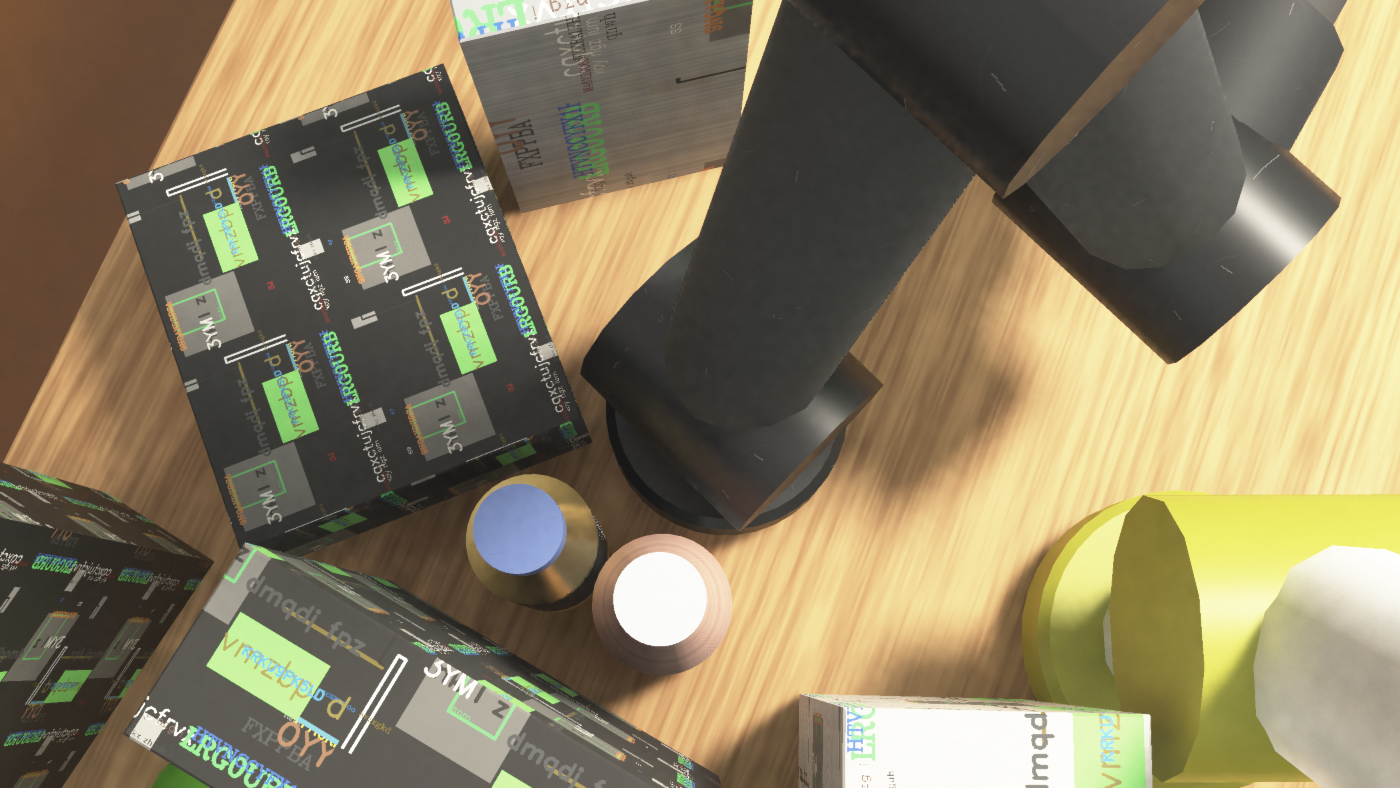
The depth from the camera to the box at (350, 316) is 0.551 metres.
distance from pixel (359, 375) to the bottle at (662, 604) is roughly 0.170 metres
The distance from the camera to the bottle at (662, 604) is 0.452 metres.
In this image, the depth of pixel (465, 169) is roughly 0.563 metres.
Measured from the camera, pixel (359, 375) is 0.547 metres away.
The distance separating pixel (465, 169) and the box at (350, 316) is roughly 0.074 metres.
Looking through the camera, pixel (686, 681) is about 0.588 metres away.
